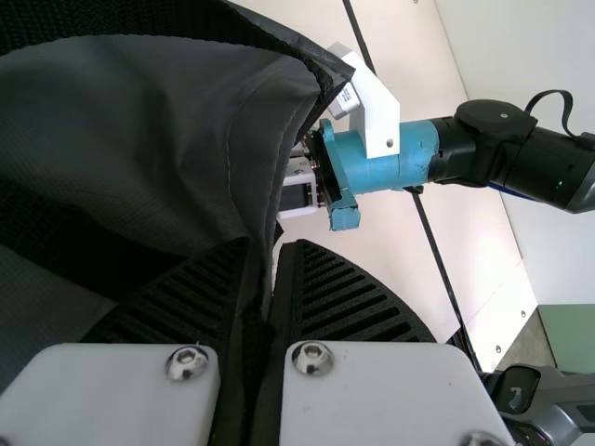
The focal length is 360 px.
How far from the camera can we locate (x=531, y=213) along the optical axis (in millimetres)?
743

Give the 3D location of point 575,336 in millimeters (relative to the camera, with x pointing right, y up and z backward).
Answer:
(1782, -765, -2296)

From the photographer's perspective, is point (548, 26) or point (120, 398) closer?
point (120, 398)

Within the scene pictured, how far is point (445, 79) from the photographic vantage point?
71.4 centimetres

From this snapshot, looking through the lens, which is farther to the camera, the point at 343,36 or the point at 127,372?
the point at 343,36

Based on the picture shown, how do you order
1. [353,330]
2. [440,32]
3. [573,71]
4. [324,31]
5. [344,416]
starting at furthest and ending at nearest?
[440,32] > [573,71] > [324,31] > [353,330] > [344,416]

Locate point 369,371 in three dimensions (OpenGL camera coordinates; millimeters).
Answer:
(13, -28, -67)

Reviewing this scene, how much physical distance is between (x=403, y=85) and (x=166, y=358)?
2.077ft

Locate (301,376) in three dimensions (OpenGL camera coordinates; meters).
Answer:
(0.001, -0.029, -0.066)

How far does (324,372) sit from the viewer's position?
0.067m

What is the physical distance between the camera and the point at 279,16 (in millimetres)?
466

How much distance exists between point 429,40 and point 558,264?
1.717ft

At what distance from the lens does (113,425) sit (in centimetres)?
5.7

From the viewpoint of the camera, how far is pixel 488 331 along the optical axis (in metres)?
0.632

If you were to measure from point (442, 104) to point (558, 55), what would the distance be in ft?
0.663

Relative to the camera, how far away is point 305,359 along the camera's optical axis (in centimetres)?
6.8

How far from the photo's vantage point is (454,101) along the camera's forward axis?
715mm

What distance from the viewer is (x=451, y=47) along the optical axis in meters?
0.754

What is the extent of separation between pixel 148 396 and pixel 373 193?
0.472m

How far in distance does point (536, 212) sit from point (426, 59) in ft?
1.260

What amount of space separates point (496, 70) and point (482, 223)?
30.5 centimetres

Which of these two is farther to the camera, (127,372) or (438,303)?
(438,303)

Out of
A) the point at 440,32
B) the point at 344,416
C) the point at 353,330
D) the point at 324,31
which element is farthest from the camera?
the point at 440,32
